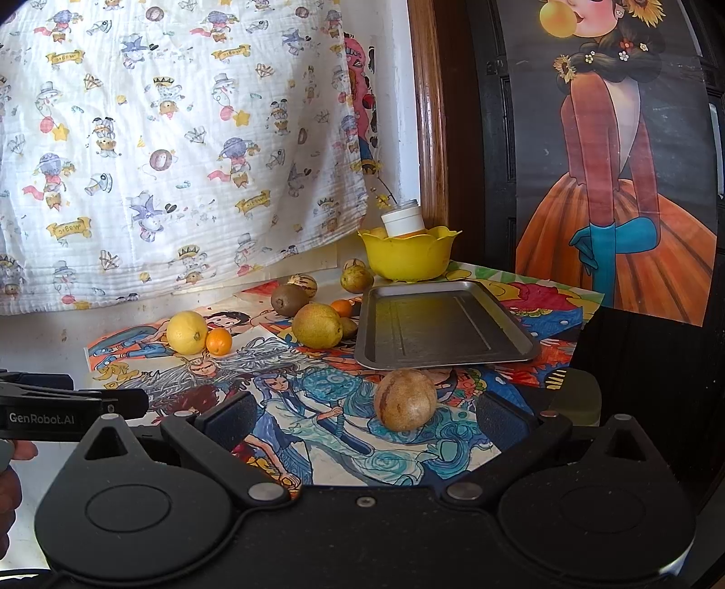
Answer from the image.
Find out if the spot at pixel [170, 107] is farther than 7 in from the camera
Answer yes or no. yes
Find out if the spot at pixel [302, 430] is farther than 20 in from the camera
Answer yes or no. no
Find out if the spot at pixel [358, 256] is farther than 20 in from the camera
Answer yes or no. yes
Find out if the spot at pixel [372, 59] is farther than 20 in from the camera
Answer yes or no. yes
Find out if the spot at pixel [118, 141] is farther than 9 in from the camera
Answer yes or no. yes
